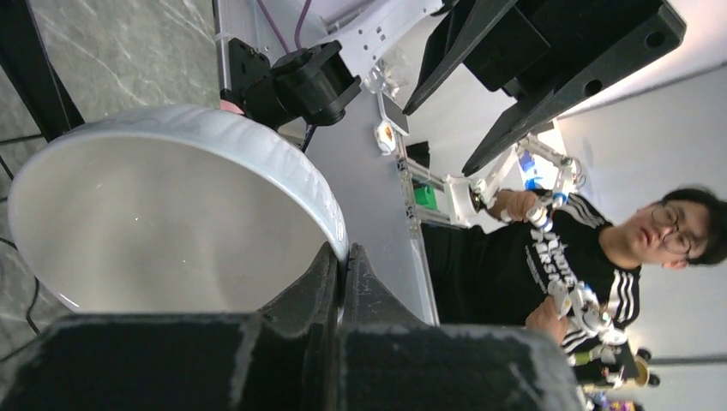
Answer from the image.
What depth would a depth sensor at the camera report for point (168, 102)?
15.6 inches.
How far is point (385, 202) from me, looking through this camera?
31.2 inches.
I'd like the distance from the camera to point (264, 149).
4.4 inches.
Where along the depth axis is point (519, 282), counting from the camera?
42.7 inches.
